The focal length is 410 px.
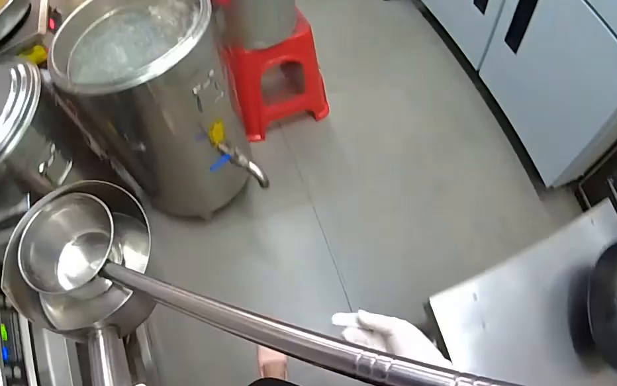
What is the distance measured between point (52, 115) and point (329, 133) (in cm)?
110.5

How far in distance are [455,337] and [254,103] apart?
122.5cm

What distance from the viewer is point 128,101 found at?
99.2 cm

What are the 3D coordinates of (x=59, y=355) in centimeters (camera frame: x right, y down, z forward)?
(-53.0, 36.1, 71.6)

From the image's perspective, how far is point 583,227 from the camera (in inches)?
27.79

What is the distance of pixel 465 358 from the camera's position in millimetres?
600

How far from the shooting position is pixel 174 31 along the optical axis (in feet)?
3.18

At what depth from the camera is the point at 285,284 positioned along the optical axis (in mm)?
1437

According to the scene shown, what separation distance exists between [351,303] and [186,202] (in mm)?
687

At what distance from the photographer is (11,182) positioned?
0.82 metres

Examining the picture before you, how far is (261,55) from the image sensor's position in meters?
1.39

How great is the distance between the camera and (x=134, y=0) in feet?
3.27

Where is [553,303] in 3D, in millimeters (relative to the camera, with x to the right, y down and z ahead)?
(462, 188, 630)

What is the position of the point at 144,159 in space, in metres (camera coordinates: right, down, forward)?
(-0.499, -0.106, 1.171)

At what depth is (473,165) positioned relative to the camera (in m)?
1.60

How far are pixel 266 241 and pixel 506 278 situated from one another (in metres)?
0.98
